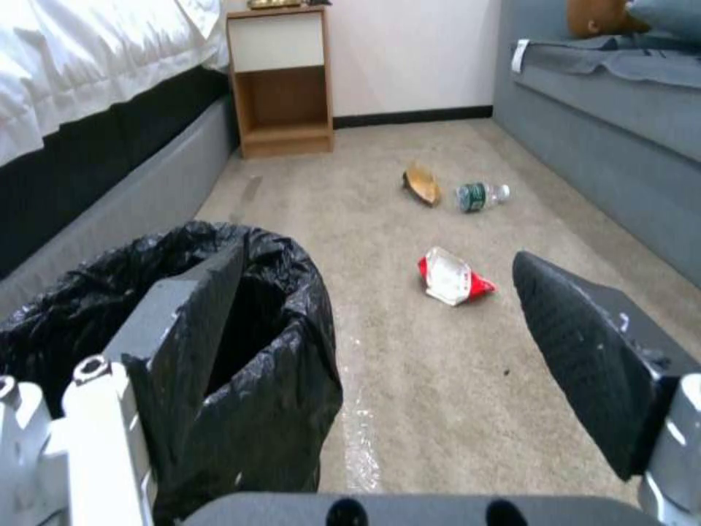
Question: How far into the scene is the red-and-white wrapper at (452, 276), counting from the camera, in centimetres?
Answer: About 76.1 cm.

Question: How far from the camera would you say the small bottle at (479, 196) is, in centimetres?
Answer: 104.8 cm, roughly.

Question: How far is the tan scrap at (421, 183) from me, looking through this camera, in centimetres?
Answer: Its depth is about 114.9 cm.

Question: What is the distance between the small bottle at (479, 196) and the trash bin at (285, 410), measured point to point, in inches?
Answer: Straight line: 36.5 in.

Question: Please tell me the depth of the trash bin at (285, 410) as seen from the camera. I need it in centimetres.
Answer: Maybe 25.3 cm.

